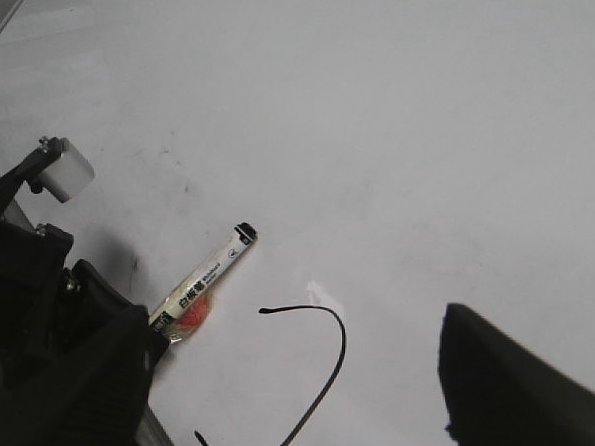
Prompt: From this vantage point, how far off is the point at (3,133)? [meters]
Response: 0.590 m

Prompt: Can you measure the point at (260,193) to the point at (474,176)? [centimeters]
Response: 15.1 cm

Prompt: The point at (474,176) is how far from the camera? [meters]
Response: 0.277 m

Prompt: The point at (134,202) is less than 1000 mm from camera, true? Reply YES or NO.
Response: YES

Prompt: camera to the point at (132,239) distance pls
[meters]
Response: 0.410 m

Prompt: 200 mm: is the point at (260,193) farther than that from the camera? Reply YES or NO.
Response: YES

